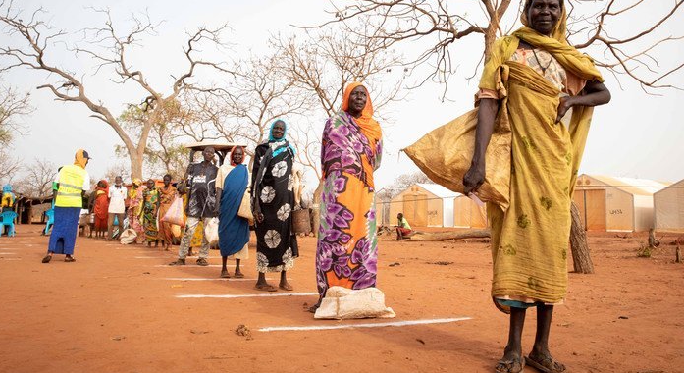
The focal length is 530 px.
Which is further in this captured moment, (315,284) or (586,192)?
(586,192)

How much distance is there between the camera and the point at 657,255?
10.5 m

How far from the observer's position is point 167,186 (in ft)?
44.4

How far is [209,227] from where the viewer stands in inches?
338

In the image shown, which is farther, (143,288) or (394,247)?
(394,247)

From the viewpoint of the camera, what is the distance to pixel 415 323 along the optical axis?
4251 millimetres

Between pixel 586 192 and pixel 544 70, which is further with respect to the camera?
pixel 586 192

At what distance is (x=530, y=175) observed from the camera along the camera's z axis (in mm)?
2872

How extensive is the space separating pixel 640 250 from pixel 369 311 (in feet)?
28.3

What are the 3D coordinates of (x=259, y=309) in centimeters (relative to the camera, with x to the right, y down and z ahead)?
(-75, 112, 482)

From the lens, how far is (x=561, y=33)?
3137mm

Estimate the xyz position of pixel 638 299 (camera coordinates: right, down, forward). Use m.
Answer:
(3.07, 1.17, 5.39)

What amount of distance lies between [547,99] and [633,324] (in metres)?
2.32

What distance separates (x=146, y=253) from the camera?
11719 millimetres

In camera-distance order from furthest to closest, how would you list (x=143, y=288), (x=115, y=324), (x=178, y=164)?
(x=178, y=164) → (x=143, y=288) → (x=115, y=324)

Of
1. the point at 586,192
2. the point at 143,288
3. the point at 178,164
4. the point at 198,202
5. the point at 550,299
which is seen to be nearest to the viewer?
the point at 550,299

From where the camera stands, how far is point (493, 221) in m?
3.02

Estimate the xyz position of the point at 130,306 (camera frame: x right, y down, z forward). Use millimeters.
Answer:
(-1879, 1066, 4735)

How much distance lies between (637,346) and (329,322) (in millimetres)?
2242

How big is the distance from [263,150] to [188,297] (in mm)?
1926

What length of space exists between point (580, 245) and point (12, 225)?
17.4m

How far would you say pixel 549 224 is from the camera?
2.80 m

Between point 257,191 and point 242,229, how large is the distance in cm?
137
